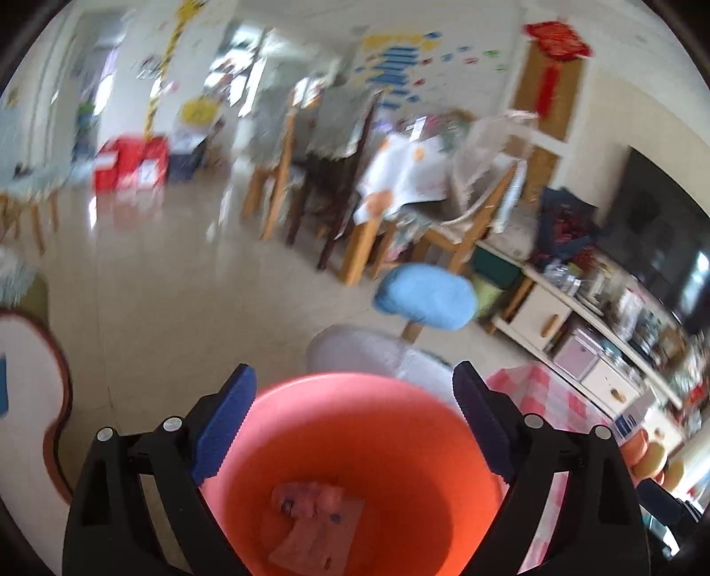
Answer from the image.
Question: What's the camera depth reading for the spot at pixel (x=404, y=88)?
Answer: Around 1.69 m.

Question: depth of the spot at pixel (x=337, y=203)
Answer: Around 1.30 m.

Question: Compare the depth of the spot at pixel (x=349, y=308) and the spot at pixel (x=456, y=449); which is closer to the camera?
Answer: The spot at pixel (x=456, y=449).

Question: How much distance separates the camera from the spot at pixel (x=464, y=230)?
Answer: Around 1.21 m.

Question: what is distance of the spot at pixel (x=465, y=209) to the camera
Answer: Around 1.17 m.

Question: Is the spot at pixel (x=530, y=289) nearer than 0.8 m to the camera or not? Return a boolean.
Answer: False

